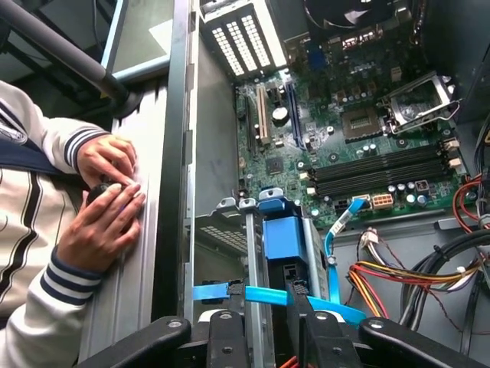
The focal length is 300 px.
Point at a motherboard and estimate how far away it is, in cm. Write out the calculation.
Pixel: (344, 129)
Opposite edges: (238, 145), (450, 111)
Span in the image = sqrt((450 - 238)^2 + (145 - 111)^2) = 215 px
True span: about 24.9 cm
Distance = focal length * true span / span in the image = 300 * 24.9 / 215 = 34.7 cm
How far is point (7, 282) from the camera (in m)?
0.46
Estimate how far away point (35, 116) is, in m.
0.59
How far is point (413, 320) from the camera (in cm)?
23.3
